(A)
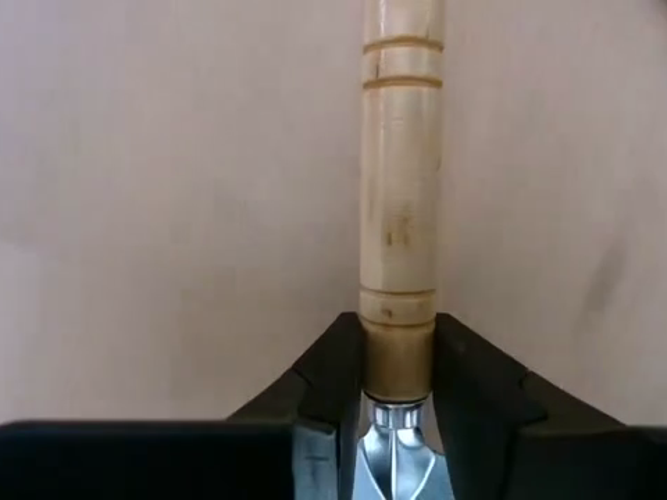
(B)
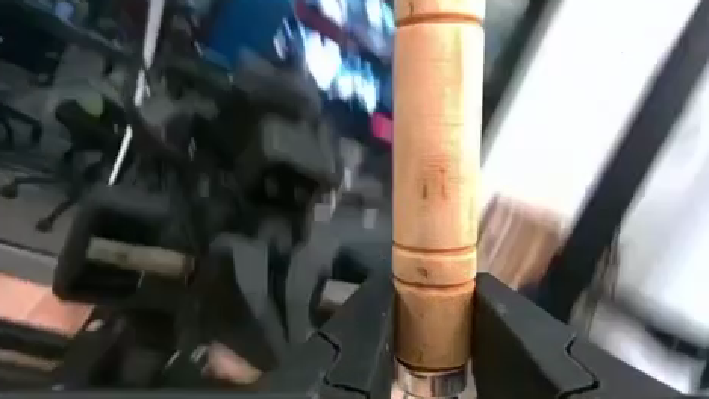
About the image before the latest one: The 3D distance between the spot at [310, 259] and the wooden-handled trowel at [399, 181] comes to 1.8 in.
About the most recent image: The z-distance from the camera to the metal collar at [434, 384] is 3.8 in.
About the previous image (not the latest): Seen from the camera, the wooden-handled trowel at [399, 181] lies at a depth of 3.7 in.
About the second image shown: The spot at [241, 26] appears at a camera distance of 35.5 in.
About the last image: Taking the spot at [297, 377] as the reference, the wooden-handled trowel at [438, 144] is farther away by 1.2 in.
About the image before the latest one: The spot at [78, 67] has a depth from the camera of 5.3 in.
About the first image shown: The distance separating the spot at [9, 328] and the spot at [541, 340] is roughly 6.1 in.
